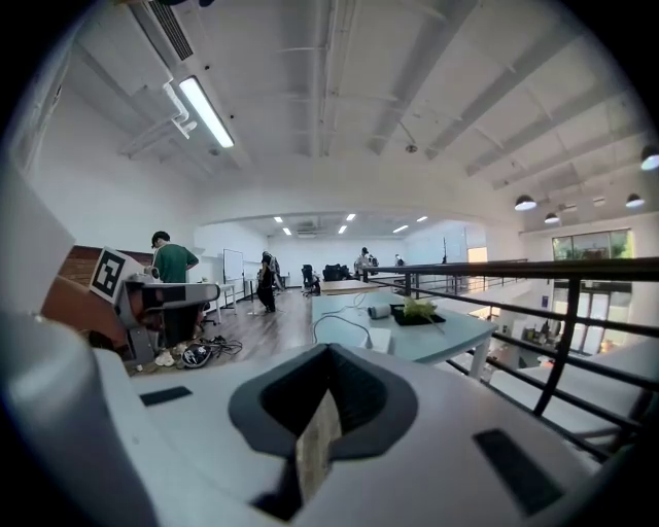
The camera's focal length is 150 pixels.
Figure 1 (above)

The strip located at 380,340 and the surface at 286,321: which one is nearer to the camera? The strip located at 380,340.
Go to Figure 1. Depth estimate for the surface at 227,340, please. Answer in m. Approx. 2.0 m.
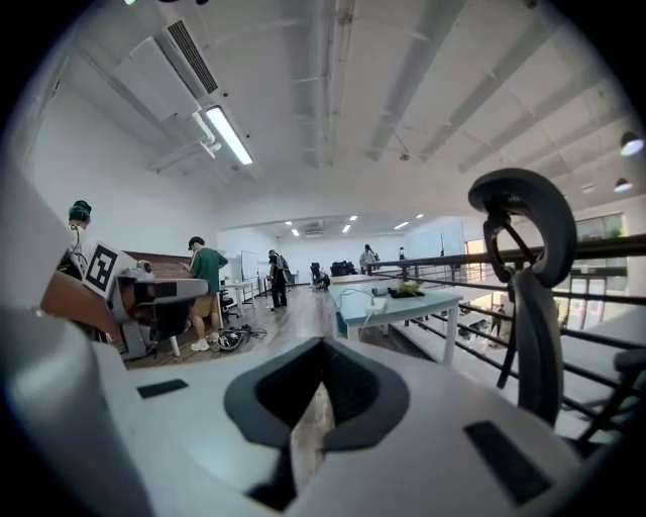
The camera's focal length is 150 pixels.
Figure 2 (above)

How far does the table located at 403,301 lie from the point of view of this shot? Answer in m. Approx. 0.9 m.
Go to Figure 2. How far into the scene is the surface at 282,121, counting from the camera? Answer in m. Approx. 1.9 m.
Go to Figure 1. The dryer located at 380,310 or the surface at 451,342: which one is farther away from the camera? The dryer located at 380,310.
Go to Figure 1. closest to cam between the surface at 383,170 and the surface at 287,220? The surface at 383,170.
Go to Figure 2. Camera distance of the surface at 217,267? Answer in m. Approx. 2.0 m.
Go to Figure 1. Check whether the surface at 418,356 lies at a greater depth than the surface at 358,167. No.
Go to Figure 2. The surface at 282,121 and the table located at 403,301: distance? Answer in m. Approx. 3.0 m.
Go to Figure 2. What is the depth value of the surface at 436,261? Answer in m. Approx. 1.2 m.
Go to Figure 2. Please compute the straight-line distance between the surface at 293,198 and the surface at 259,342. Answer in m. Approx. 2.9 m.
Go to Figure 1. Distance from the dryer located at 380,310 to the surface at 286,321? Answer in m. Approx. 2.7 m.
